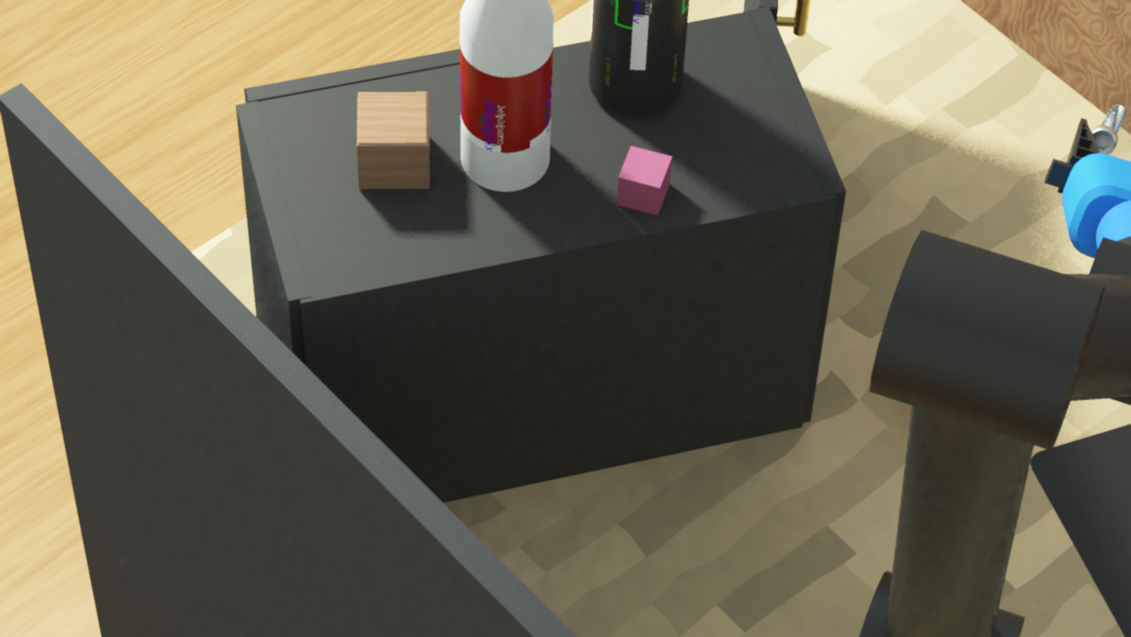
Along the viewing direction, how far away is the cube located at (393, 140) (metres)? Somewhere near 1.98 m.
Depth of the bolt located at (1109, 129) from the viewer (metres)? Around 1.94 m.
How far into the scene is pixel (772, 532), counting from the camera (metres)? The depth is 2.17 m.
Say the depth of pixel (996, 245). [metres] About 2.34 m from the camera.
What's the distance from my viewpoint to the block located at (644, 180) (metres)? Estimated at 1.98 m.
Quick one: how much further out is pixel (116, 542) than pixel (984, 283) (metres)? About 0.96 m further away.
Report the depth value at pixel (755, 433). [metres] I'd say 2.22 m.
